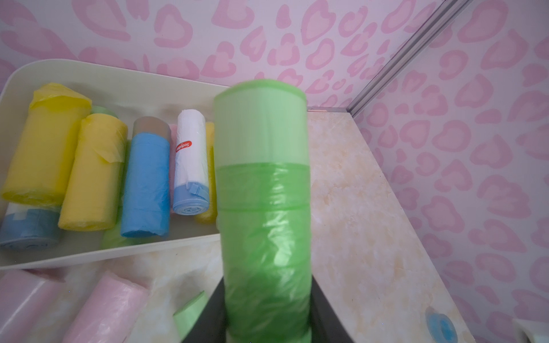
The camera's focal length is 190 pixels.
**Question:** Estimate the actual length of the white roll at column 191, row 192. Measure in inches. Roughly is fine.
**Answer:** My estimate is 6 inches.

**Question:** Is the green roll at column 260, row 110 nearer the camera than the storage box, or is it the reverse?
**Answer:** The green roll, by the look of it.

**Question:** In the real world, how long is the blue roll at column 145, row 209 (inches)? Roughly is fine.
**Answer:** 5 inches, roughly.

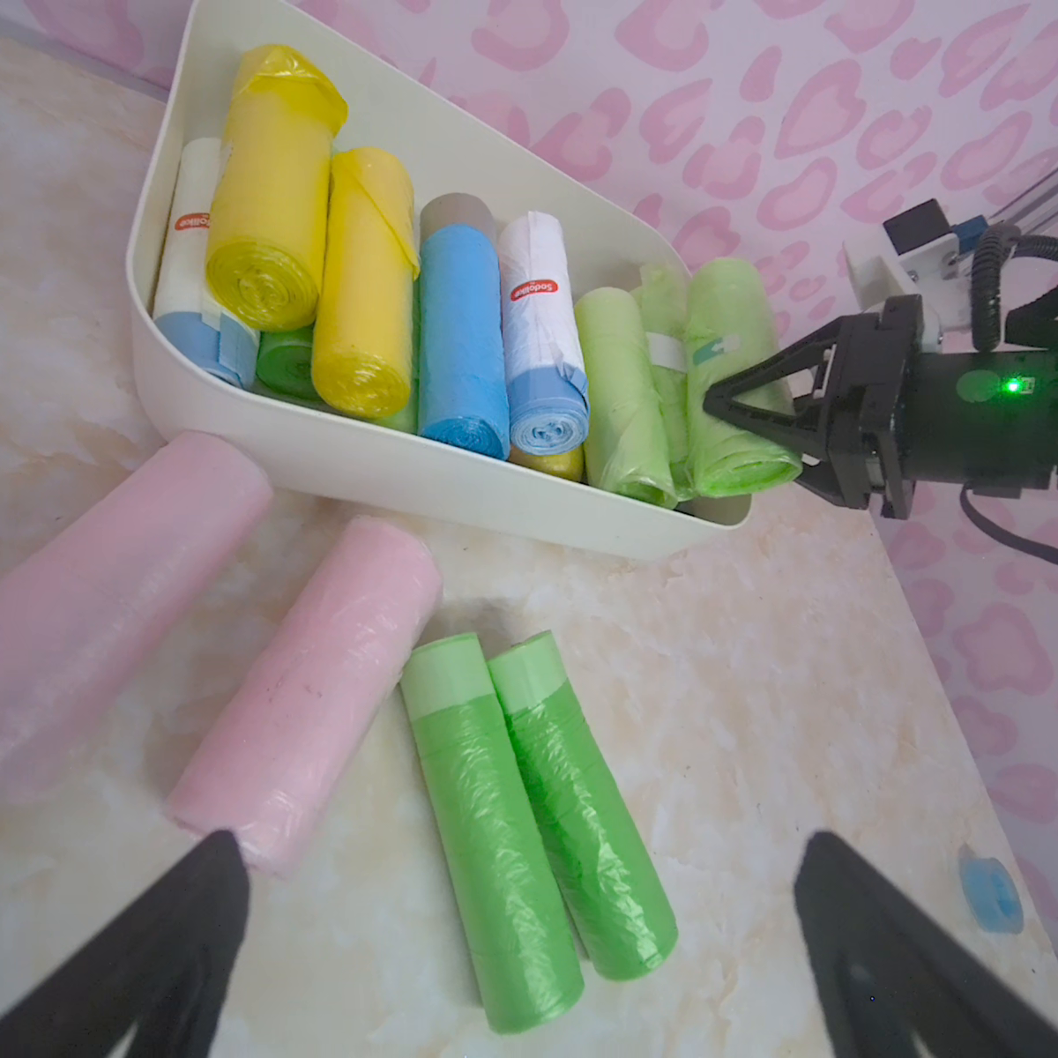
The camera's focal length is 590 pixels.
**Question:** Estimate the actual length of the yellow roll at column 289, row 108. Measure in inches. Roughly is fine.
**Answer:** My estimate is 5 inches.

